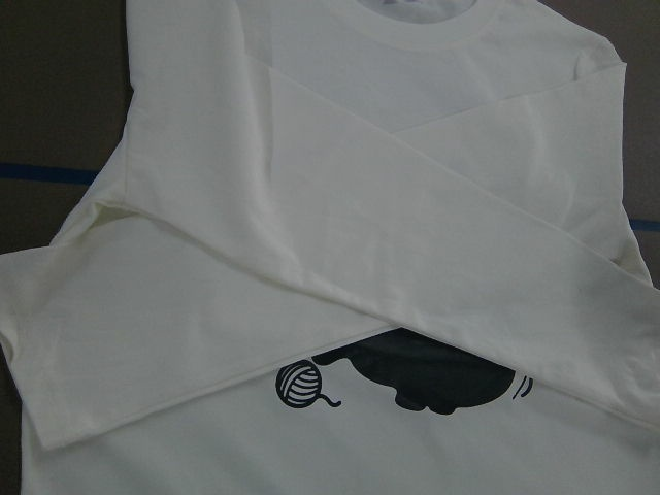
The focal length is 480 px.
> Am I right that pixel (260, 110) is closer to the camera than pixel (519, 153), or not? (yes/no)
Yes
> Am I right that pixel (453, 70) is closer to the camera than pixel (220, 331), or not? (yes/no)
No
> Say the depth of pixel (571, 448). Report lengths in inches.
Along the camera's viewing axis, pixel (571, 448) is 14.3 in out.
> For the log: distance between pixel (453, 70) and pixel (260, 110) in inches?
The direct distance between pixel (453, 70) and pixel (260, 110) works out to 7.0 in.
